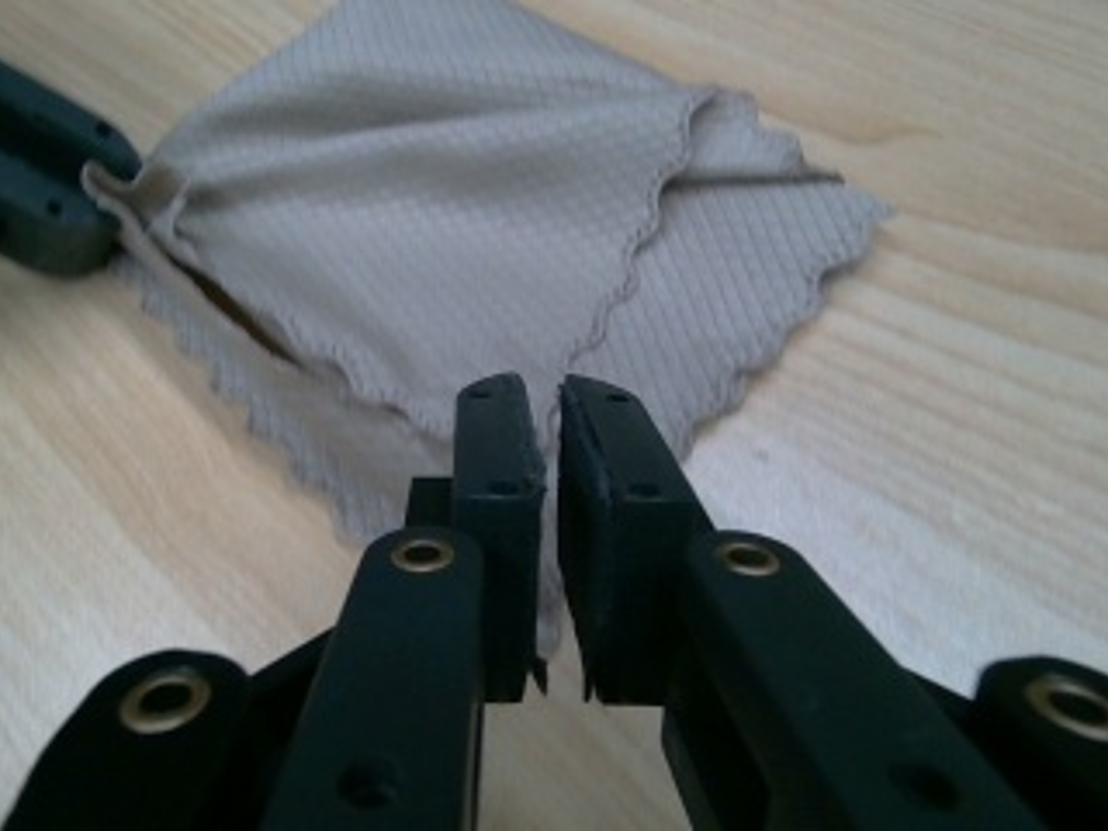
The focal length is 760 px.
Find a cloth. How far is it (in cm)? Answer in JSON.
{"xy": [451, 202], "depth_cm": 15.8}
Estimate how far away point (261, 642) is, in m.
0.126
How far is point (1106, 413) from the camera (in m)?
0.130
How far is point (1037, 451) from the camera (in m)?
0.128
